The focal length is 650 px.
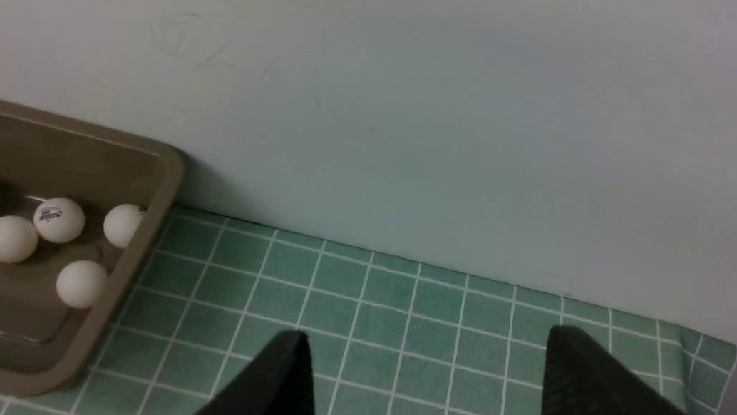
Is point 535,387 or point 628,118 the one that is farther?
point 535,387

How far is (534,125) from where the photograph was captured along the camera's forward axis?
17.71 inches

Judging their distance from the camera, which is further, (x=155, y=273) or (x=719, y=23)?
(x=155, y=273)

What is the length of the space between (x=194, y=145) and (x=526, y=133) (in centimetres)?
27.9

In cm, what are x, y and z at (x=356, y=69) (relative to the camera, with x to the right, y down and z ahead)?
(-0.8, -9.5, 44.6)

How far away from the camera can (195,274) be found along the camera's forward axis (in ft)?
1.965

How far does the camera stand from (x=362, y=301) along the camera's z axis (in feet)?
1.965

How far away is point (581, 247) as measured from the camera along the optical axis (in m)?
0.555

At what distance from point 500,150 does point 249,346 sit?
10.68 inches

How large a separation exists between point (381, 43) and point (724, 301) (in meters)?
0.396

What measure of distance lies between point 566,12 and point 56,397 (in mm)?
469

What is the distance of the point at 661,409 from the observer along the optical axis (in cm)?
8.3

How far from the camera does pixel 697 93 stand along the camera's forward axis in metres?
0.398

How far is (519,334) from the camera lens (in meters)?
0.596

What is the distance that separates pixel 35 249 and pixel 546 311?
467mm

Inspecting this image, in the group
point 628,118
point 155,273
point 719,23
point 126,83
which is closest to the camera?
point 719,23

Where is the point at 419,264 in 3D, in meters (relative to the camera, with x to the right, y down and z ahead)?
(0.050, 0.056, 0.628)

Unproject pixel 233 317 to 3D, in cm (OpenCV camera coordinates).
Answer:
(-11.8, 9.7, 57.8)

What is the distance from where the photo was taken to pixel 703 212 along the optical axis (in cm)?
48.3

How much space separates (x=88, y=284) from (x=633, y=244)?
451mm

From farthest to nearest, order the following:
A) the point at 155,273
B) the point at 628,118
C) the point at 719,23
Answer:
the point at 155,273
the point at 628,118
the point at 719,23

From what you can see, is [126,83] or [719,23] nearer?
[719,23]

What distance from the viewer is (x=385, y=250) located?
0.628 m
